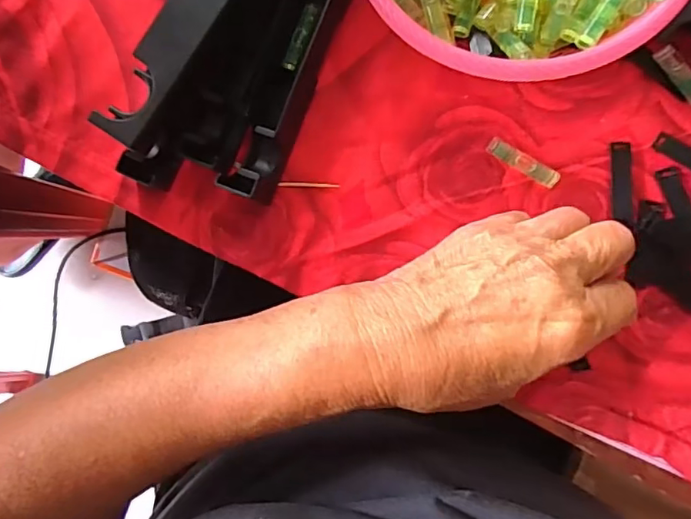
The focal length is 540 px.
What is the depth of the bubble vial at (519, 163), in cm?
30.3
